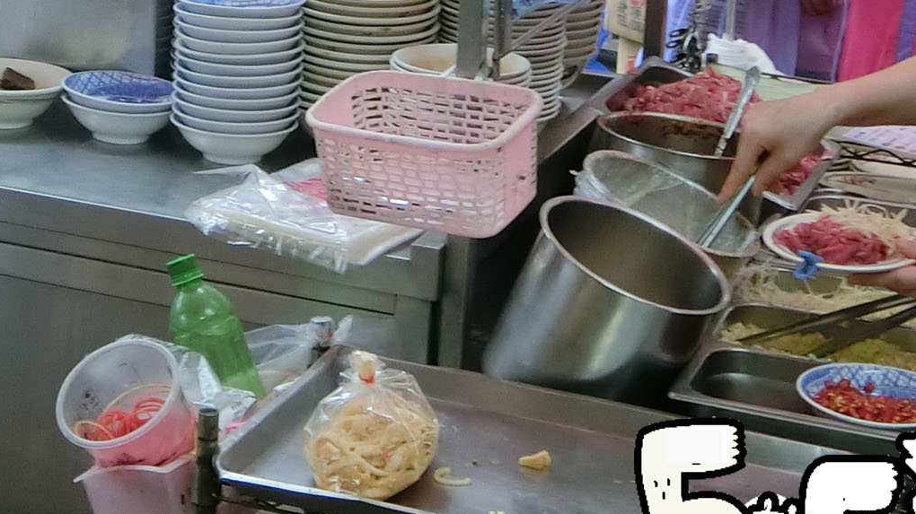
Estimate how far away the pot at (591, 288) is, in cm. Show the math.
Edge pixels: (519, 275), (700, 346)
Actual size ~ 18.0 cm
Size in the image = sqrt((700 - 519)**2 + (346 - 275)**2) = 194 px
Focal length ~ 2730 px
Depth = focal length * actual size / size in the image = 2730 * 18.0 / 194 = 253.3 cm
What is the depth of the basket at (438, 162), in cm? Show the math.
Edge pixels: (307, 123), (537, 123)
Actual size ~ 21.4 cm
Size in the image = 537 - 307 = 230 px
Depth = focal length * actual size / size in the image = 2730 * 21.4 / 230 = 254.0 cm
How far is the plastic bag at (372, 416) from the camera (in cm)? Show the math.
Edge pixels: (371, 353), (371, 499)
Actual size ~ 12.1 cm
Size in the image = 499 - 353 = 146 px
Depth = focal length * actual size / size in the image = 2730 * 12.1 / 146 = 226.3 cm
